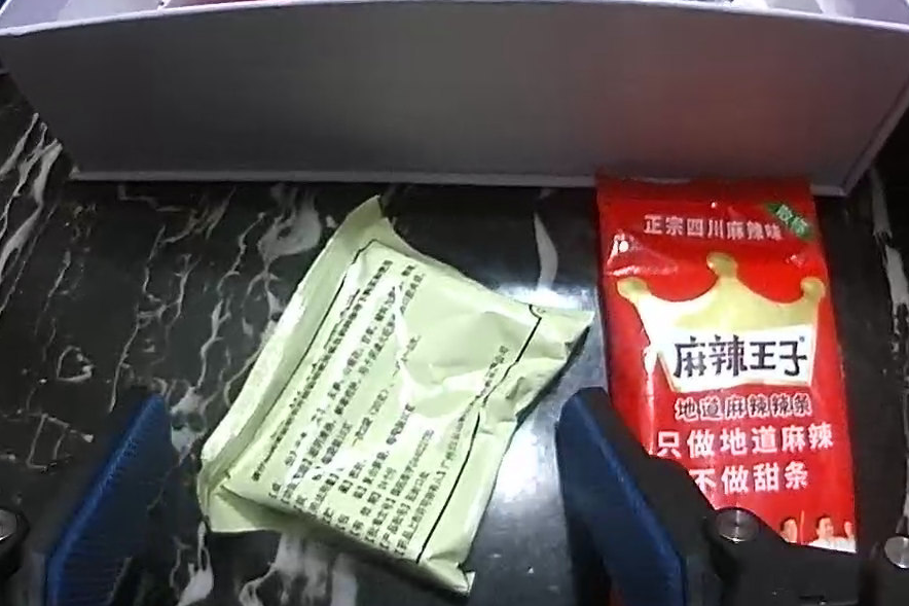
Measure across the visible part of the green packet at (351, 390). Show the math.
Physical span ≈ 5.2 cm
Opposite edges: (262, 349), (501, 459)
Span in the image = √((501 - 262)² + (459 - 349)²) = 263 px
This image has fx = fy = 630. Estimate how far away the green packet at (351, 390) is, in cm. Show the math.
Distance from the camera = focal length · physical span / span in the image = 630 · 5.2 / 263 = 12.5 cm
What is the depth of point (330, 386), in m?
0.122
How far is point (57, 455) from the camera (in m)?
0.130
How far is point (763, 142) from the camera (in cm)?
12.6
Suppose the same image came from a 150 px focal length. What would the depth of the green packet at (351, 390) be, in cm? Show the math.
Distance from the camera = focal length · physical span / span in the image = 150 · 5.2 / 263 = 3.0 cm
